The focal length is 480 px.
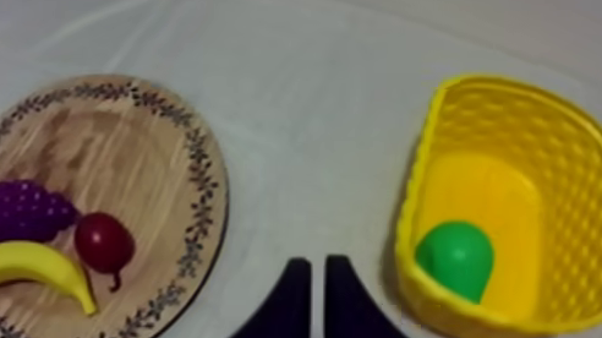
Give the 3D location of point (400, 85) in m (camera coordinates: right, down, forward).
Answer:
(0.107, -0.090, 0.499)

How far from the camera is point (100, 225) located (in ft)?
1.169

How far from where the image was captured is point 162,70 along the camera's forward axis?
1.643 ft

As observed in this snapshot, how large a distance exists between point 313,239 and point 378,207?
6.7 centimetres

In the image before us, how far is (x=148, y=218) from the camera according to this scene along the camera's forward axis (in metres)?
0.405

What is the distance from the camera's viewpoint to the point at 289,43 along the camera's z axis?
0.525m

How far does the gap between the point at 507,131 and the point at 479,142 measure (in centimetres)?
3.1

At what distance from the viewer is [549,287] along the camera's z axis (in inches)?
14.59

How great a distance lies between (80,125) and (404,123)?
0.335 meters

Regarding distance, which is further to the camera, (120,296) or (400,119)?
(400,119)

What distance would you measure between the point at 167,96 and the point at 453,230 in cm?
30.2

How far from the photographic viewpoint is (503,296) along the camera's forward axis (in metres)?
0.378

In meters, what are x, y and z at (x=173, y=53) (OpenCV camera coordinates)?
(-0.146, -0.130, 0.514)

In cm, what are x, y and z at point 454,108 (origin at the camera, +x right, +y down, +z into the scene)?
(13.4, -5.3, 39.8)

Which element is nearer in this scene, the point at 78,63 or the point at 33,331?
the point at 33,331

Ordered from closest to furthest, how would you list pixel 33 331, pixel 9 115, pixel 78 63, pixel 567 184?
pixel 33 331
pixel 567 184
pixel 9 115
pixel 78 63

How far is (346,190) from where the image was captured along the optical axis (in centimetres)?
43.3

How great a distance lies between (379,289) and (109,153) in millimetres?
284

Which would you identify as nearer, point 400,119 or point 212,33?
point 400,119

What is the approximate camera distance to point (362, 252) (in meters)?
0.401

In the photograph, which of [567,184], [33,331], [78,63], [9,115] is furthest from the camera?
[78,63]

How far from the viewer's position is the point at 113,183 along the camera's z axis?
426mm

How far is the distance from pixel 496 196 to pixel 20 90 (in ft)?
1.753
